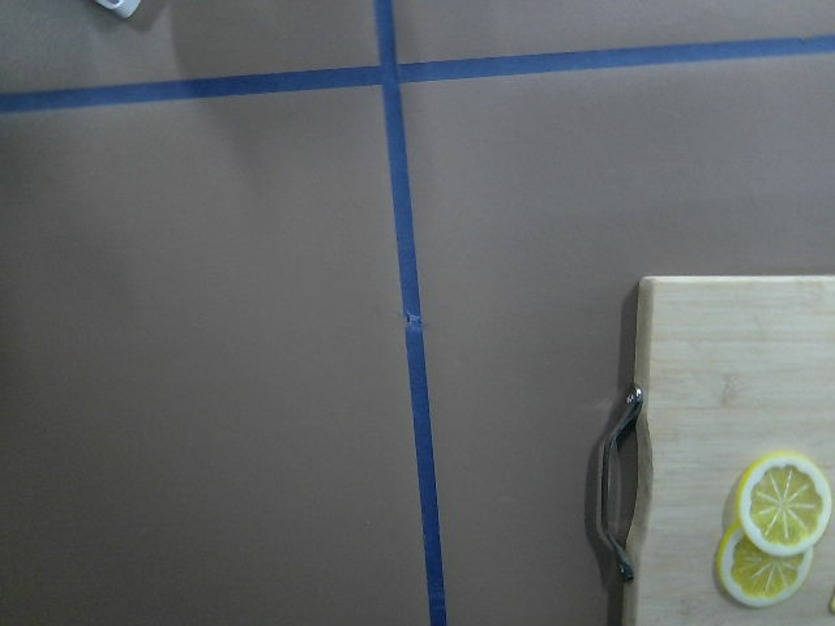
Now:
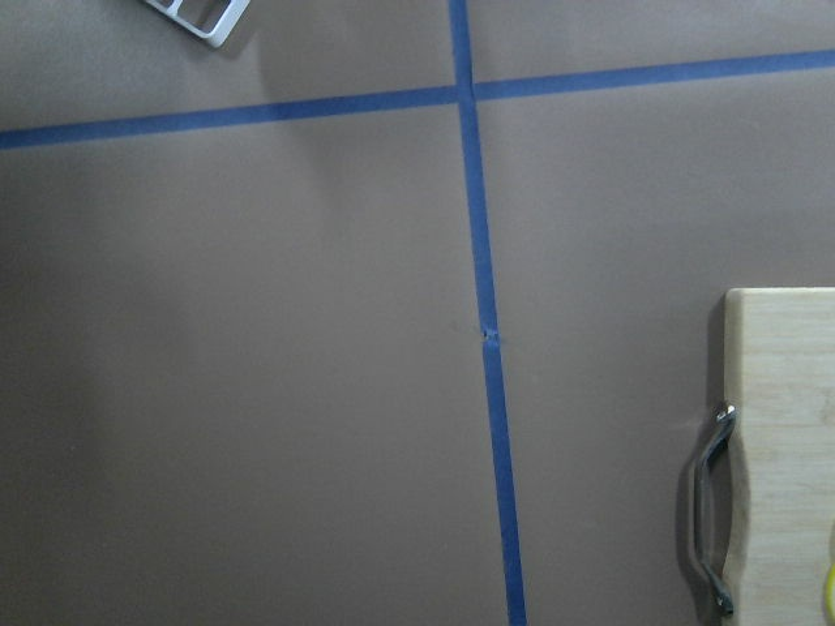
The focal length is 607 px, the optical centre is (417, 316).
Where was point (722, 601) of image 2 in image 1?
[624, 569]
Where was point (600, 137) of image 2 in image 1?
[523, 124]
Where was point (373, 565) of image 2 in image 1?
[298, 541]
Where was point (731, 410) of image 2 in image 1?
[639, 393]
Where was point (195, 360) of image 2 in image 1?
[113, 344]
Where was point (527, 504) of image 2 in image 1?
[446, 481]
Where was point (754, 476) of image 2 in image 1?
[658, 454]
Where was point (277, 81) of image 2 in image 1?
[192, 56]
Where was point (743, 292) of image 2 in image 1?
[654, 281]
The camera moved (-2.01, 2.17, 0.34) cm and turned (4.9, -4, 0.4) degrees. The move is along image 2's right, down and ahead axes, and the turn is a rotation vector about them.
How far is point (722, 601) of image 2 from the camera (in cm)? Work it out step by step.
Same point in image 1: (624, 569)
Lens distortion: small
With the camera's turn undone = (624, 569) rotated by (-4.9, 4, -0.4) degrees = (684, 639)
Disparity in x = 684 - 722 = -38 px
Pixels from centre = 684 - 417 = 267 px
Depth = (focal length * move right - pixels from centre * move ahead) / disparity = (607 * (-2.01) - 267 * 0.34) / (-38) = (-1220.07 - 90.78) / (-38) = -1310.85 / (-38) = 34.5 cm
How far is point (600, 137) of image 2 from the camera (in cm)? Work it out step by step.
Same point in image 1: (523, 124)
Lens distortion: small
With the camera's turn undone = (523, 124) rotated by (-4.9, 4, -0.4) degrees = (563, 177)
Disparity in y = 177 - 137 = 40 px
Pixels from centre = 177 - 316 = -139 px
Depth = (focal length * move down - pixels from centre * move ahead) / disparity = (607 * 2.17 - (-139) * 0.34) / 40 = (1317.19 - (-47.26)) / 40 = 1364.45 / 40 = 34.1 cm
